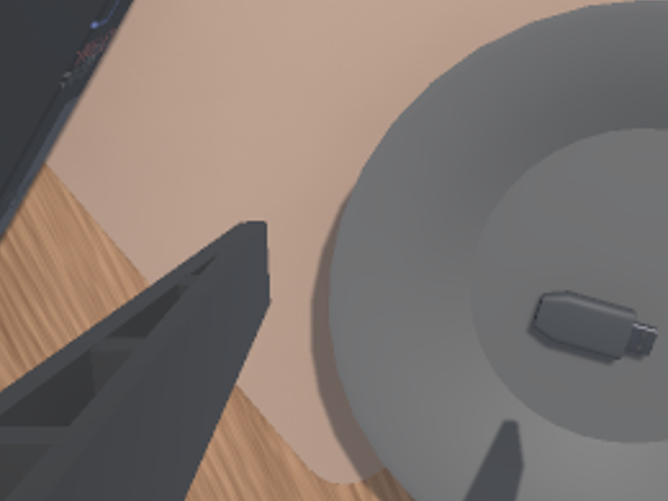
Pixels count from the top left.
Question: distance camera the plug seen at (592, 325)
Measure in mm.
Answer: 284 mm

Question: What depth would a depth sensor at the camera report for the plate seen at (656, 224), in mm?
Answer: 277 mm

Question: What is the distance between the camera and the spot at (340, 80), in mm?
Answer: 280 mm

